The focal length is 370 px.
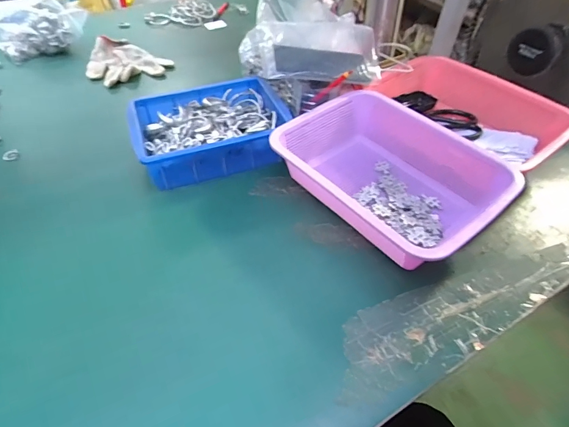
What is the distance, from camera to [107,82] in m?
0.780

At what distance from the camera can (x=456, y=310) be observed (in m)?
0.444

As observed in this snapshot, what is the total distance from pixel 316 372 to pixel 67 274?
0.330m

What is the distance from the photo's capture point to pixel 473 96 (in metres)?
0.738

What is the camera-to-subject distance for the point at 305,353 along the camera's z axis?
1.367 feet

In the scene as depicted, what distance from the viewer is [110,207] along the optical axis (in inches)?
22.05

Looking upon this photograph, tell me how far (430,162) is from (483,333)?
268 mm

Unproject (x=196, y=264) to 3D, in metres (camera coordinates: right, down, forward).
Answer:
(-0.116, 0.068, 0.491)

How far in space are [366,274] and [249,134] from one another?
0.890ft

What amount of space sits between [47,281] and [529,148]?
2.410 feet

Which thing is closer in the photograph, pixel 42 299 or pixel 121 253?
pixel 42 299

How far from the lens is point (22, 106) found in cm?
72.9

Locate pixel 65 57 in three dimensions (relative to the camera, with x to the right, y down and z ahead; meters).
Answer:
(-0.519, -0.368, 0.869)

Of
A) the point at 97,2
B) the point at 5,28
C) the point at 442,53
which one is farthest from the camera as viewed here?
the point at 97,2

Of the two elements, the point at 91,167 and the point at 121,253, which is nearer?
the point at 121,253

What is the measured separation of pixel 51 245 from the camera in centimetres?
50.7

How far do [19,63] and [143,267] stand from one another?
2.241ft

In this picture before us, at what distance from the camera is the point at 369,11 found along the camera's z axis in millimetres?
711

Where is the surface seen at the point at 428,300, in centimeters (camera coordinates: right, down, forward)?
(17.6, 10.6, 45.0)

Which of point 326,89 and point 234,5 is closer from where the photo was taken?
point 326,89

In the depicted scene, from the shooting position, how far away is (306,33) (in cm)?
65.1

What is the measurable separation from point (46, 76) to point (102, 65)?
0.401 ft

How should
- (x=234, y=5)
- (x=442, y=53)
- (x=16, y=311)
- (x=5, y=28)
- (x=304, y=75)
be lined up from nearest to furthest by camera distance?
(x=16, y=311), (x=304, y=75), (x=442, y=53), (x=5, y=28), (x=234, y=5)
